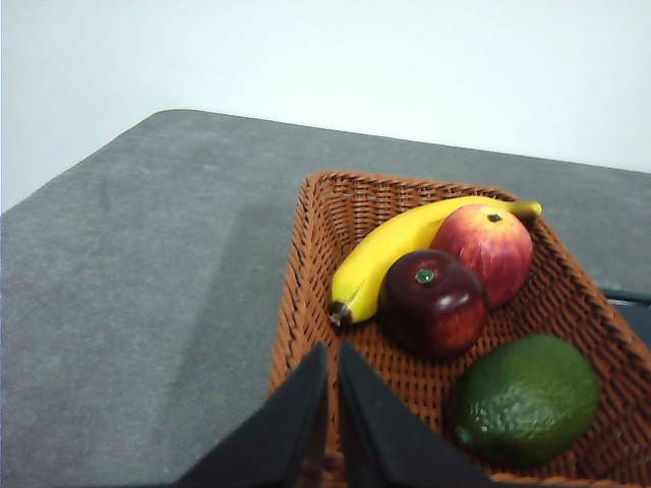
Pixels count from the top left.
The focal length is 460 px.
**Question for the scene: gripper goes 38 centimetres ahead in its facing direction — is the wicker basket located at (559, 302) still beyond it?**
No

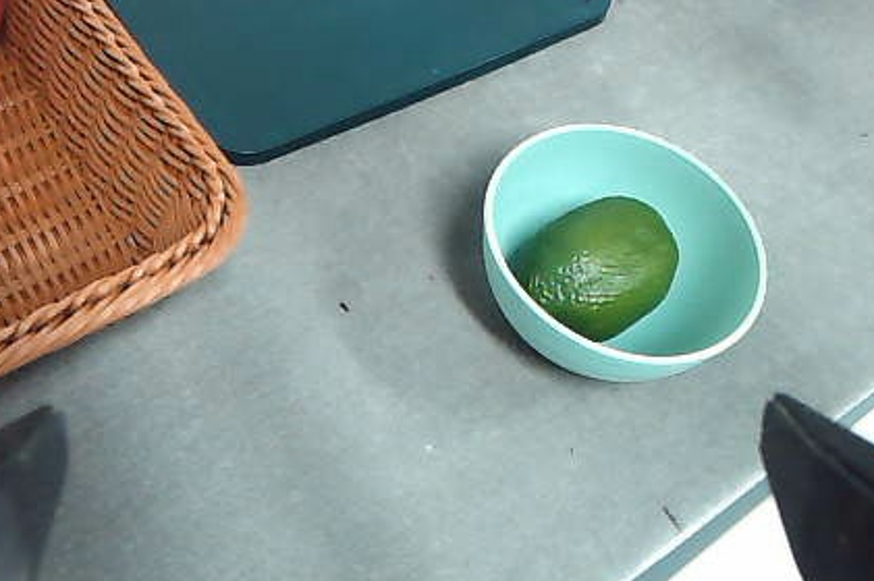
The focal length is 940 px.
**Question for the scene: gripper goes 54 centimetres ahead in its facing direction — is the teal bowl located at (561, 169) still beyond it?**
No

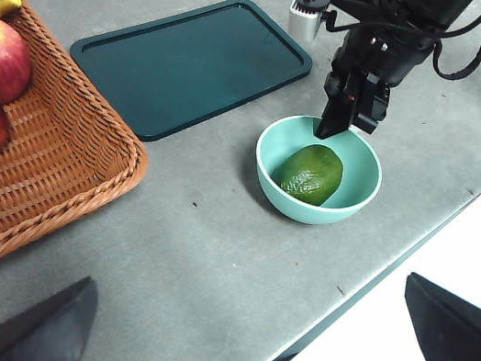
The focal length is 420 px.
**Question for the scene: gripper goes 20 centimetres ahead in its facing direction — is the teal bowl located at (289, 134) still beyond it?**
Yes

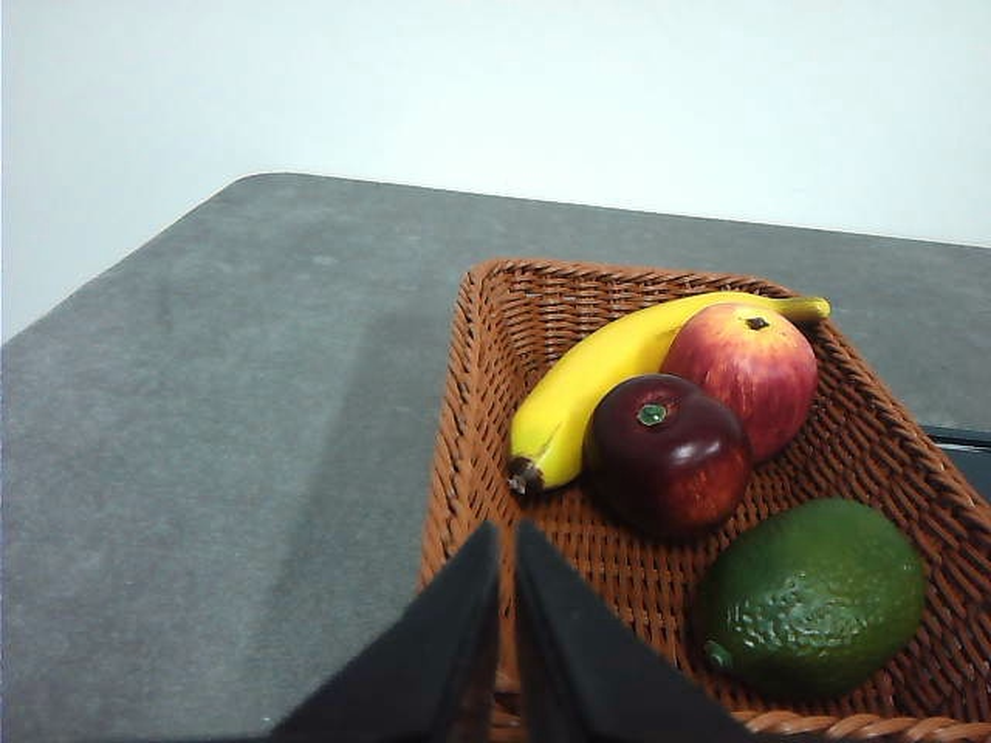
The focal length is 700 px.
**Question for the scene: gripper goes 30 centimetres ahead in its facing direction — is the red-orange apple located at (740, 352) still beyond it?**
No

